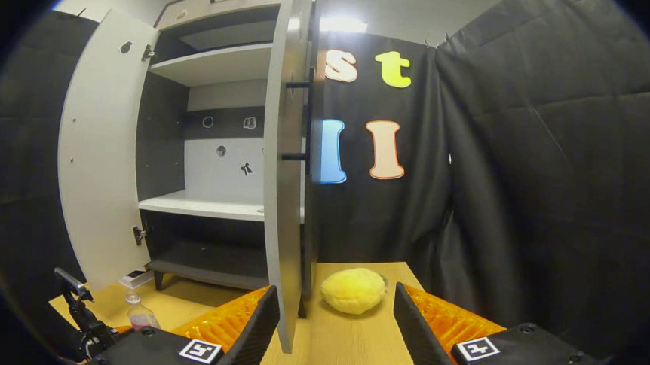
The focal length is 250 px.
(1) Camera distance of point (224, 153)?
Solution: roughly 81.1 cm
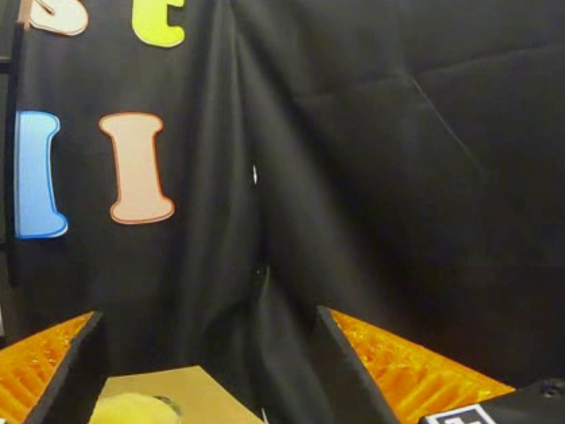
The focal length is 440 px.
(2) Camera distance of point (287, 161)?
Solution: roughly 103.8 cm
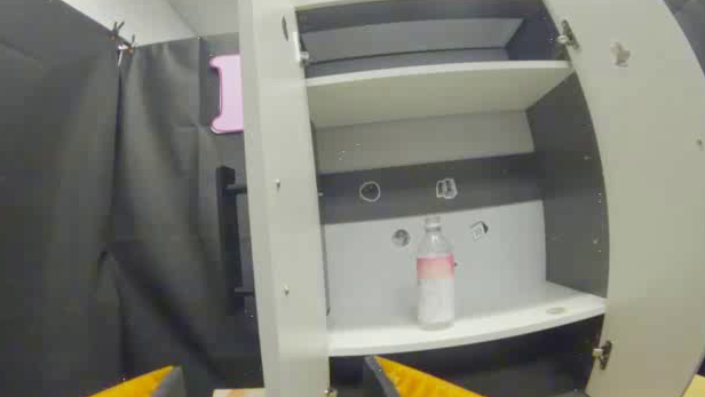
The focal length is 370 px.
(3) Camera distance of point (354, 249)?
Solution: roughly 81.1 cm
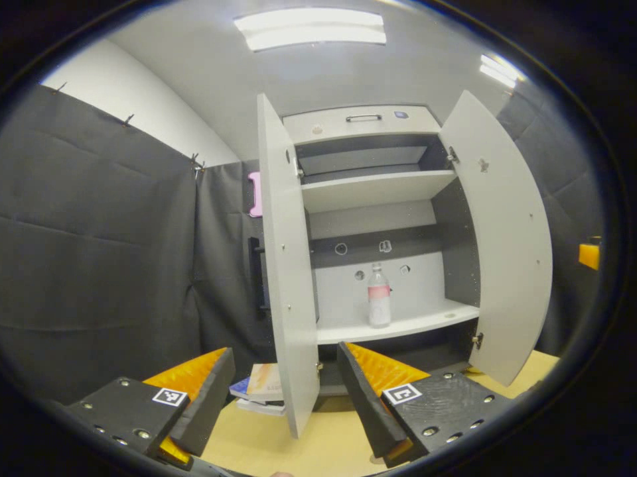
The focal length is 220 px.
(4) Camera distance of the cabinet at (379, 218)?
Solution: roughly 81.3 cm
